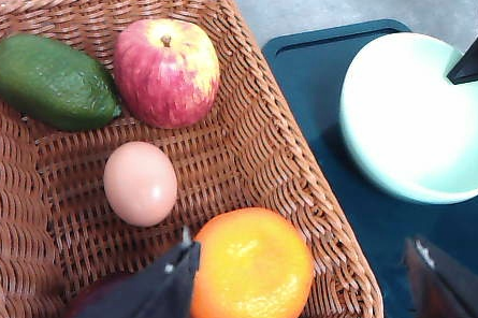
> How far should the jaws open to grab the egg located at (139,182)?
about 4.3 cm
> Does the width of the red-yellow apple located at (165,58) exceed 20 cm? Return a boolean.
false
> What's the distance between the wicker basket located at (43,233) and the egg located at (139,182)?
about 6.8 cm
> how far away is the green avocado located at (46,77) from the red-yellow apple located at (165,58)
about 7.4 cm
